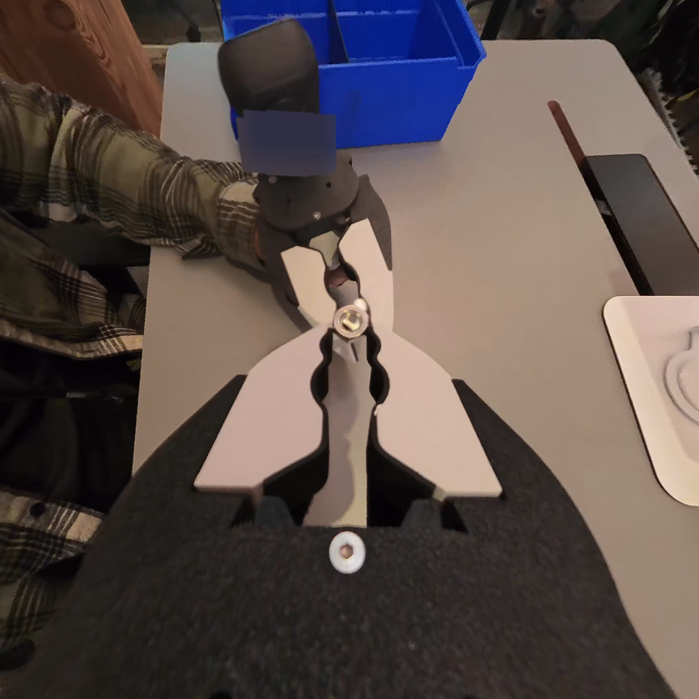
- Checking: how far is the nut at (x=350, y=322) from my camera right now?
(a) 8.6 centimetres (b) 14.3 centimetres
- b
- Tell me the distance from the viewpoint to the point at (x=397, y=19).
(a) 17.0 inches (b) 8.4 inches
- a
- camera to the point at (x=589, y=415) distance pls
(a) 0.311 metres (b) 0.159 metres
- a
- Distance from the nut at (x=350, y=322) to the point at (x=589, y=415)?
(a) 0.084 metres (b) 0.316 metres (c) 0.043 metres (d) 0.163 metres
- b
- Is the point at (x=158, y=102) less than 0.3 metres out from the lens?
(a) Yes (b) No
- b
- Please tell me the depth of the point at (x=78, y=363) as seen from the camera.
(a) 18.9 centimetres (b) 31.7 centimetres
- b
